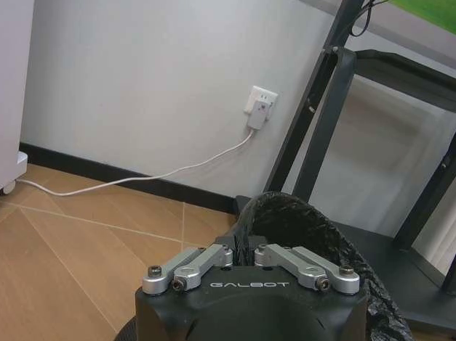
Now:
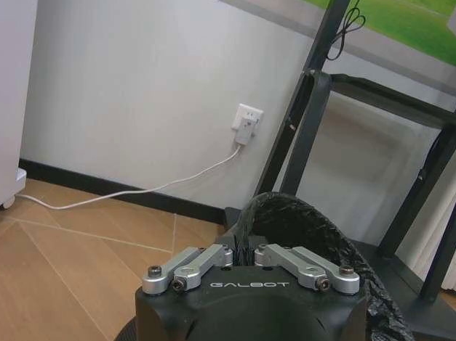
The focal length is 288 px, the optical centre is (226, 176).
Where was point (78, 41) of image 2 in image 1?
[81, 15]
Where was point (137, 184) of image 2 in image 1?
[143, 171]
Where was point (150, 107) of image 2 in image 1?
[159, 88]
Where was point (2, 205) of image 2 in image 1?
[2, 190]
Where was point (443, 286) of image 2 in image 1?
out of view
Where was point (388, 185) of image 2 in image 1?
[406, 174]
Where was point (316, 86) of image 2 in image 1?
[340, 64]
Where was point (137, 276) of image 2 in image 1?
[146, 266]
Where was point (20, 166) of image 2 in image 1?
[20, 150]
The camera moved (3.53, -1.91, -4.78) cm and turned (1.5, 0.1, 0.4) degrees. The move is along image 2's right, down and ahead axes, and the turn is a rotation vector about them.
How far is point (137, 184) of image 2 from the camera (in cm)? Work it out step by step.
Match in image 1: (143, 171)
Lens distortion: small
With the camera's turn undone = (143, 171) rotated by (-1.5, -0.1, -0.4) degrees = (142, 179)
Shift in x = 142 - 137 = 5 px, too small to triangulate
Depth ≈ 97.7 cm
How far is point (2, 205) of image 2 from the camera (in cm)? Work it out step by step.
Match in image 1: (2, 190)
Lens distortion: small
With the camera's turn undone = (2, 190) rotated by (-1.5, -0.1, -0.4) degrees = (1, 199)
Shift in y = 199 - 205 = -6 px, too small to triangulate
Depth ≈ 72.8 cm
